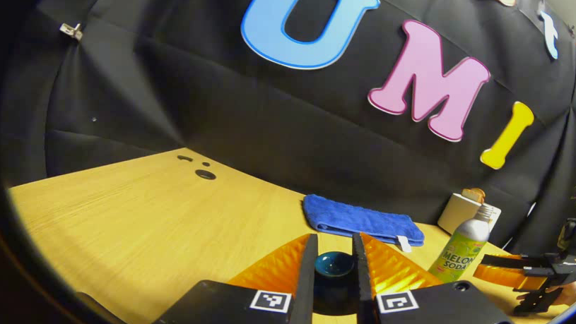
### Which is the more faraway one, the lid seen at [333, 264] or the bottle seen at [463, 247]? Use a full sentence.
As for the lid seen at [333, 264] and the bottle seen at [463, 247], the farther away is the bottle.

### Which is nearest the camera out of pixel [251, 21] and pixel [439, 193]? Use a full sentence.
Of pixel [251, 21] and pixel [439, 193], the one in front from the camera's view is pixel [251, 21].

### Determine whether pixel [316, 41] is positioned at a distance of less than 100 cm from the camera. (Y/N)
Y.

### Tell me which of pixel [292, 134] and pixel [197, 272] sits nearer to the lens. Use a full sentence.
Of pixel [292, 134] and pixel [197, 272], the one in front from the camera's view is pixel [197, 272].

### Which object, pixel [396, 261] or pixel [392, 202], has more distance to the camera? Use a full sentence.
When pixel [396, 261] and pixel [392, 202] are compared by camera distance, the farther is pixel [392, 202].

